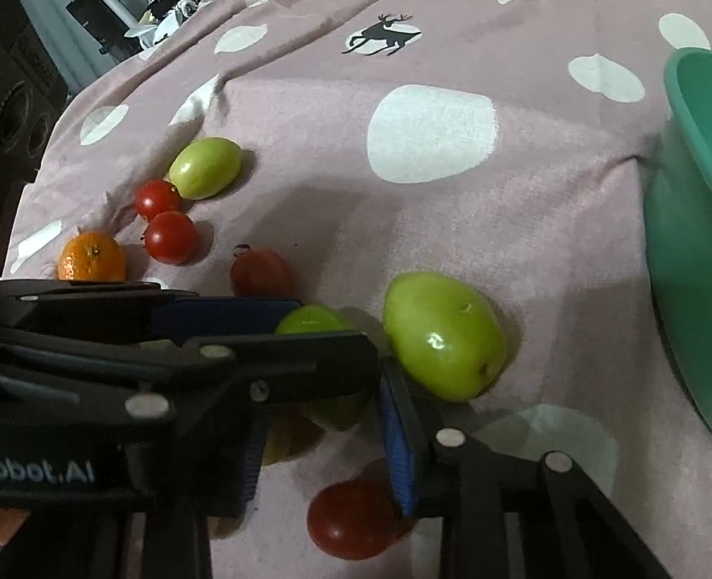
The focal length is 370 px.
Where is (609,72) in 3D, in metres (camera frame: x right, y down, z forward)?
(0.207, -0.168, 0.201)

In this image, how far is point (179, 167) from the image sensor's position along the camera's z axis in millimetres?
193

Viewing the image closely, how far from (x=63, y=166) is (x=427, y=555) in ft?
1.519

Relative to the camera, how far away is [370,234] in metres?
0.161

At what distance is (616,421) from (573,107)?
20.1 centimetres

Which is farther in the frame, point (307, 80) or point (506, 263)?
point (307, 80)

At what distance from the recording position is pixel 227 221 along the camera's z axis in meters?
0.196

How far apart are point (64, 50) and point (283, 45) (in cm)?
214.7

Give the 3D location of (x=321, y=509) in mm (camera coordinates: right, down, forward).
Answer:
(-9, 68, 98)

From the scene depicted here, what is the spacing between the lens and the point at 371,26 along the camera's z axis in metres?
0.294

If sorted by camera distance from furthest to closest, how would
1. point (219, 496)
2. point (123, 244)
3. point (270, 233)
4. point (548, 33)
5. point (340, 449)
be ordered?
point (548, 33) > point (123, 244) > point (270, 233) > point (340, 449) > point (219, 496)

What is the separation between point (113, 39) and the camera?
874 millimetres

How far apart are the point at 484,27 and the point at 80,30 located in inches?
80.34

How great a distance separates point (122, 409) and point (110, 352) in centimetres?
2.2

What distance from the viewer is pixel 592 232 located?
12.3cm

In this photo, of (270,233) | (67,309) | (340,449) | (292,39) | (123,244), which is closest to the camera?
(67,309)

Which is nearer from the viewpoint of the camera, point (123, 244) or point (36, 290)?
point (36, 290)

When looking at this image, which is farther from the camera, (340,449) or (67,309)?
(340,449)

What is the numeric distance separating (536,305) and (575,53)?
0.823 feet

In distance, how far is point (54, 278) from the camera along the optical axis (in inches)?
6.67

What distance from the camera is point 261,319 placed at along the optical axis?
0.445ft

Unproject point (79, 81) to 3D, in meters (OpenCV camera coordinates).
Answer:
(-1.632, -1.238, 1.448)

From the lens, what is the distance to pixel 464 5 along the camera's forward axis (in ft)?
0.955
